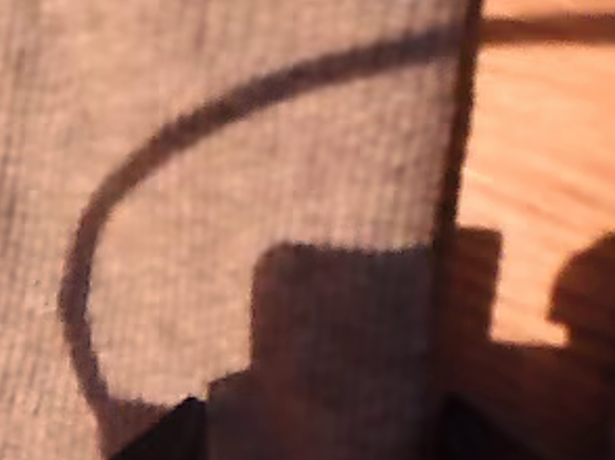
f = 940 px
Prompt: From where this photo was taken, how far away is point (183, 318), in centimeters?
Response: It's roughly 13.4 centimeters from the lens.

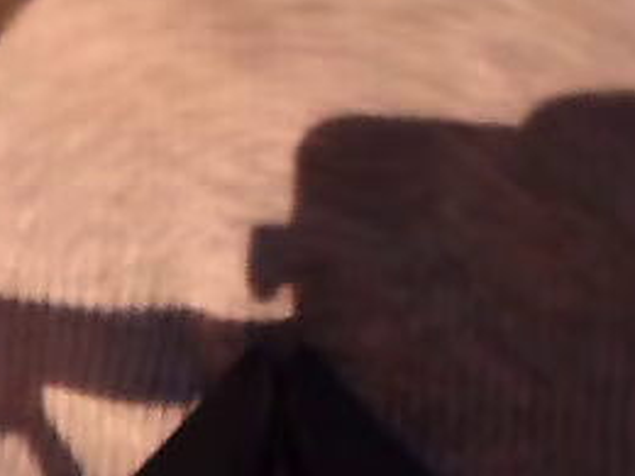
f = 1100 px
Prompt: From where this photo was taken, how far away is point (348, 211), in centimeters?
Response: It's roughly 12.6 centimeters from the lens.

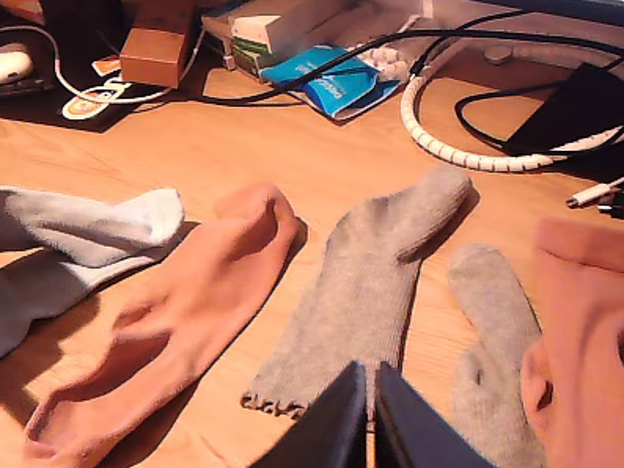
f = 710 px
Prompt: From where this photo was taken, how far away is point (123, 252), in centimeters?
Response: It's roughly 52.6 centimeters from the lens.

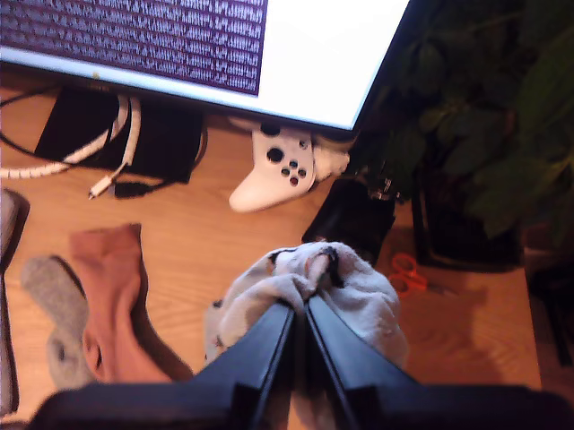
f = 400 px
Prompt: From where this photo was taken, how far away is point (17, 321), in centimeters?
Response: It's roughly 42.0 centimeters from the lens.

